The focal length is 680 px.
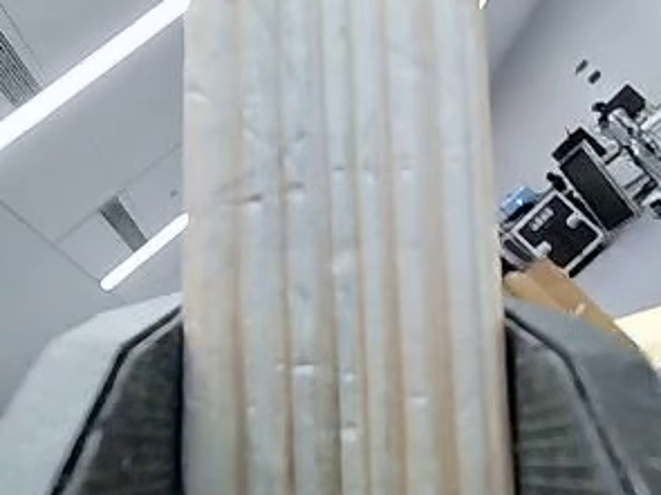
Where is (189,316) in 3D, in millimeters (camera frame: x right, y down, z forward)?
(-17, 8, 82)

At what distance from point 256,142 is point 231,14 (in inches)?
0.69

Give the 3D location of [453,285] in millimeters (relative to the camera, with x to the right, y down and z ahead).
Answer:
(15, 5, 80)

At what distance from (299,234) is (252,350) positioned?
0.015 m

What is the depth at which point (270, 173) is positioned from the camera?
0.084 meters

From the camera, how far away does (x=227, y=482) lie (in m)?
0.076

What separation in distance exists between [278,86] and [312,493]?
0.164ft

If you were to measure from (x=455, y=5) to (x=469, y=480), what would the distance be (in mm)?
59

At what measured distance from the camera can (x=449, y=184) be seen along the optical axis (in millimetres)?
83

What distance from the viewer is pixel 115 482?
0.216 ft

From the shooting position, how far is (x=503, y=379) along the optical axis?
0.078 meters

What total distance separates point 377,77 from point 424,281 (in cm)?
2.7

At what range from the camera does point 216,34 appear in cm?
8.9

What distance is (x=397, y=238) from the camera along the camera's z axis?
0.269 ft

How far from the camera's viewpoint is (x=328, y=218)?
8.3 cm

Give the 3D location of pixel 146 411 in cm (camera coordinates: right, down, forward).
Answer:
(-2.0, 1.8, 7.4)

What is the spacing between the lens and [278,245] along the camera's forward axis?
83mm
